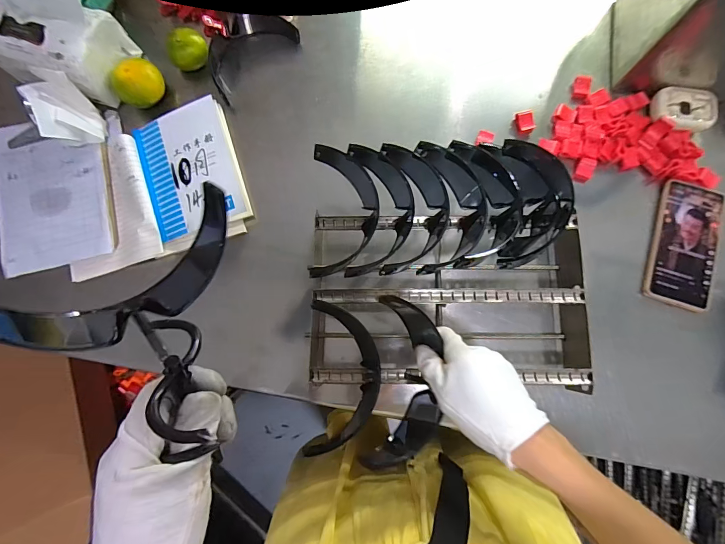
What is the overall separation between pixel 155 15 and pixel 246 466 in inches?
48.10

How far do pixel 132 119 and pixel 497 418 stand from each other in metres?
0.61

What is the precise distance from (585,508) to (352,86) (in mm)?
547

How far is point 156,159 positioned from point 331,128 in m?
0.24

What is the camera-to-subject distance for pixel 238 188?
490mm

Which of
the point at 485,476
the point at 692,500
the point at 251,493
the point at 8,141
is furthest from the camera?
the point at 251,493

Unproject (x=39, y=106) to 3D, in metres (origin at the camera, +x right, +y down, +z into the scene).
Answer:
(-0.398, -0.204, 0.455)

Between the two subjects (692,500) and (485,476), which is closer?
(485,476)

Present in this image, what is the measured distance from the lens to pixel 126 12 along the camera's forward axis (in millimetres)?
581

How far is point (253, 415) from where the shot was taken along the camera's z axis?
4.001 feet

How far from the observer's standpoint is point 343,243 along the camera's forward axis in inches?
19.92

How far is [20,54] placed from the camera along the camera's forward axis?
0.46 metres

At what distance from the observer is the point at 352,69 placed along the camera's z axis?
1.774 ft

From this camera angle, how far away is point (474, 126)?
0.52 meters

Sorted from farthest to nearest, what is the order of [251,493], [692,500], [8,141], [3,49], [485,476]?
[251,493] > [692,500] > [8,141] > [3,49] > [485,476]

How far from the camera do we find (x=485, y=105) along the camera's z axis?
525 mm

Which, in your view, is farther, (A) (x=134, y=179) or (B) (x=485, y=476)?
(A) (x=134, y=179)

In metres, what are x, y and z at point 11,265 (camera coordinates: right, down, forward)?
(-0.455, -0.009, 0.478)

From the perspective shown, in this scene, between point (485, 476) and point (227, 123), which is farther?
point (227, 123)

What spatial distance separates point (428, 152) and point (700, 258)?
1.235 ft

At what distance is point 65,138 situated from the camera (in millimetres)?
474

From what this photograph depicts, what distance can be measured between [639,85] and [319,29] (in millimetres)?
461

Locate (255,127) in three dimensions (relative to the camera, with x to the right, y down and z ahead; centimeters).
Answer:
(-15.3, -20.7, 52.9)
